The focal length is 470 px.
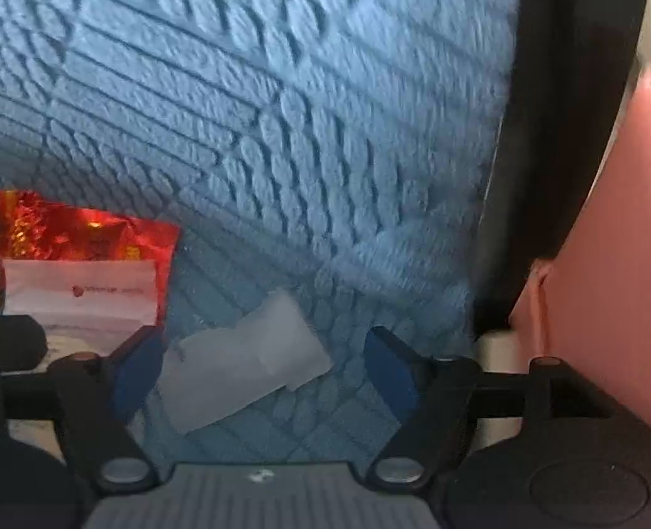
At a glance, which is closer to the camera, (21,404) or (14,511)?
(14,511)

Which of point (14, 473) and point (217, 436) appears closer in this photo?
point (14, 473)

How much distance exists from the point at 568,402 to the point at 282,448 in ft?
0.437

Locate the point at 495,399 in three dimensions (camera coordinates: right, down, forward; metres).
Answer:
(0.034, 0.027, 0.086)

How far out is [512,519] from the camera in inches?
1.97

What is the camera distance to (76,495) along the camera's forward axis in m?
0.049

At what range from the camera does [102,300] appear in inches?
7.00

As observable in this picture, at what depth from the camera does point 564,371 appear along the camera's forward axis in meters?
0.089

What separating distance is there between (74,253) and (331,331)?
11.1 cm

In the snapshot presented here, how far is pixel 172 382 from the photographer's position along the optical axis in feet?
0.612

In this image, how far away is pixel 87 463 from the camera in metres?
0.057

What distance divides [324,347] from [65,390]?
11.4 centimetres

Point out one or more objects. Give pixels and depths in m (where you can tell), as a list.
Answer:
- pink box (646, 307)
- sachet (80, 298): 0.177 m
- small white soft pouch (244, 361)

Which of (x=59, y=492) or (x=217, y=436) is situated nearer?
(x=59, y=492)

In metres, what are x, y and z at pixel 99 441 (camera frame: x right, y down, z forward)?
(-0.033, 0.028, 0.062)

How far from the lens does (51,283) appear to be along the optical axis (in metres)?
0.177

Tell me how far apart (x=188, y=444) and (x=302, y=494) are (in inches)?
6.06

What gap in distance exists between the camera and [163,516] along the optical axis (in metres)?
0.049
